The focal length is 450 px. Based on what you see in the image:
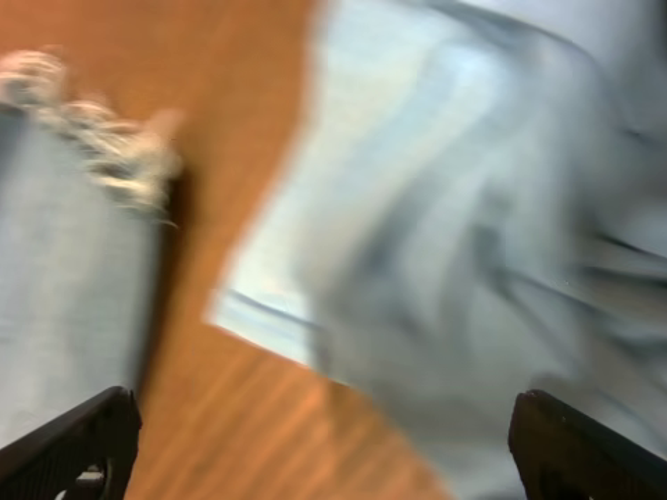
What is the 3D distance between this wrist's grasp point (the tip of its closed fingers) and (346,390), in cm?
6.3

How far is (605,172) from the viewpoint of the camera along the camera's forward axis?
122 millimetres

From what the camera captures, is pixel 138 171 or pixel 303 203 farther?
pixel 138 171

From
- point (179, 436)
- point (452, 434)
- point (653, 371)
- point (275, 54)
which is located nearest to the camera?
point (653, 371)

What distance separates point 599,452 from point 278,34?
15.5 cm

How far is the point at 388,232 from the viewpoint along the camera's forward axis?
147 millimetres

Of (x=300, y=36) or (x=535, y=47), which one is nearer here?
(x=535, y=47)

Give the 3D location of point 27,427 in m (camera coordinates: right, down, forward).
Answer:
(-0.156, 0.090, 0.224)

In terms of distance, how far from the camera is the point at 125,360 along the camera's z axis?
19.6 cm

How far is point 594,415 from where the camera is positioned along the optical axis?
12.6 centimetres

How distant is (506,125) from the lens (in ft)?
0.429

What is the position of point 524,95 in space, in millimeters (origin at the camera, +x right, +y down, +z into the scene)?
(54, -44, 128)

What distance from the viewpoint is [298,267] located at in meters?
0.158

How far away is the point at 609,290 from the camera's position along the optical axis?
12.3 centimetres

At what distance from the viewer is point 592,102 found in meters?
0.122

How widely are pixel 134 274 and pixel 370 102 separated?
0.123m

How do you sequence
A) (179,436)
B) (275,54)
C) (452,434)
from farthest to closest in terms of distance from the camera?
(179,436)
(275,54)
(452,434)

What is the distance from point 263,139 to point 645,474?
143 millimetres

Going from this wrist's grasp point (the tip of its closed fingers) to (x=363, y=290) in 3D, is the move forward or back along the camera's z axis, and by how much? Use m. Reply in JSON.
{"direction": "forward", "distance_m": 0.056}

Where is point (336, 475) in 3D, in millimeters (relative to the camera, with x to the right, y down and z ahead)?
(1, 80, 159)

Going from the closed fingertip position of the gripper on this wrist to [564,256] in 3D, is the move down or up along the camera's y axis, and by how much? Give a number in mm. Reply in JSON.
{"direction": "up", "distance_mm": 33}

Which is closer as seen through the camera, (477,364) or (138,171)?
(477,364)

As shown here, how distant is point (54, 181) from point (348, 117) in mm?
150

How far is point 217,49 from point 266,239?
7.7cm

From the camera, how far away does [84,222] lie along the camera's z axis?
0.204 metres

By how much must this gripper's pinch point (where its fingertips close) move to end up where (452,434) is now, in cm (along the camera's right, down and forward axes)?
(3.9, 2.3, 4.7)

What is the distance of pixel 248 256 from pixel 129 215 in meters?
0.064
